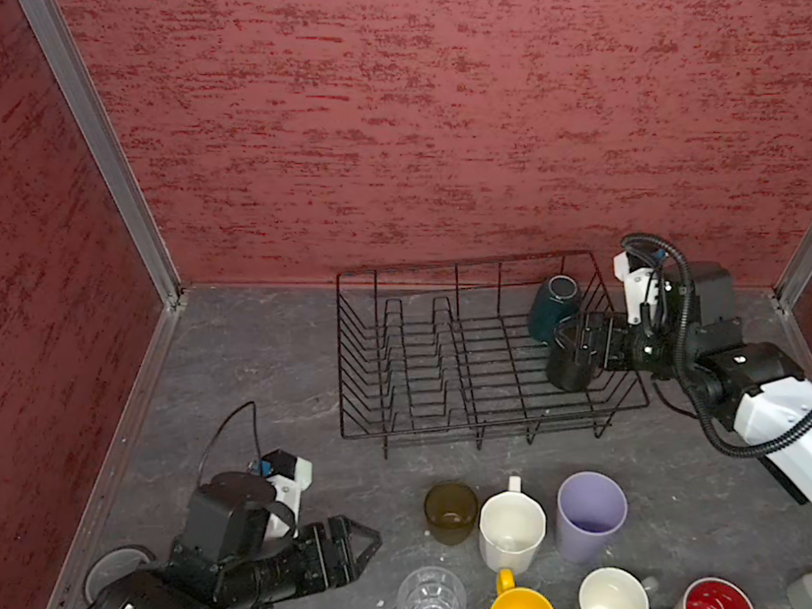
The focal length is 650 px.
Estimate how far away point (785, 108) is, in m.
0.990
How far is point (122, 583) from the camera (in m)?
0.501
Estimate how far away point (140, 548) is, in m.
0.902
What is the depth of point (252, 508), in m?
0.546
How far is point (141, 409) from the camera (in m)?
1.081
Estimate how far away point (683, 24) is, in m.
0.887
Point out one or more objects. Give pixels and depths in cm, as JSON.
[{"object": "black mug", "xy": [575, 374], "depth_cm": 105.7}, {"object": "clear glass cup", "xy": [432, 600], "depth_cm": 85.7}, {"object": "dark green ceramic mug", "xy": [560, 298], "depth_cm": 105.0}, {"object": "white ceramic mug", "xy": [512, 523], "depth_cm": 88.3}, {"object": "olive green glass cup", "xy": [451, 513], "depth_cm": 93.0}, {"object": "lilac plastic cup", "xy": [591, 506], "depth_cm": 85.1}]
